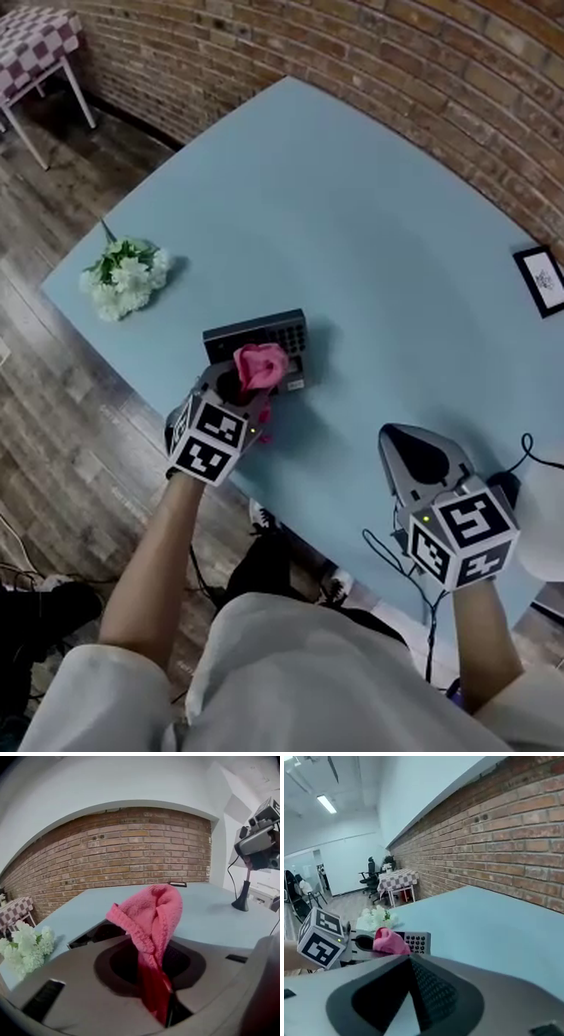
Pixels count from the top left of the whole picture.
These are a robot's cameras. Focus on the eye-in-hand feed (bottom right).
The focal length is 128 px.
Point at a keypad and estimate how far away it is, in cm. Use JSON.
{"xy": [418, 942], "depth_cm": 30.8}
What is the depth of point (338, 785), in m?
2.521
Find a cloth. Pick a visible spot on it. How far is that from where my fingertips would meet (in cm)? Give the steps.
Where the fingertips would meet: pixel (403, 947), depth ≈ 10.7 cm
Cloth: pixel (391, 941), depth ≈ 25.3 cm
Forward = object depth - fingertip depth = 25.3 - 10.7 = 14.6 cm
Right of the fingertips ≈ -3.6 cm
Down from the fingertips ≈ 5.8 cm
Total distance = √(forward² + right² + down²) = √(14.6² + (-3.6)² + 5.8²) = 16.1 cm
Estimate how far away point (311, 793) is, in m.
2.024
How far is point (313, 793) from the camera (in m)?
2.061
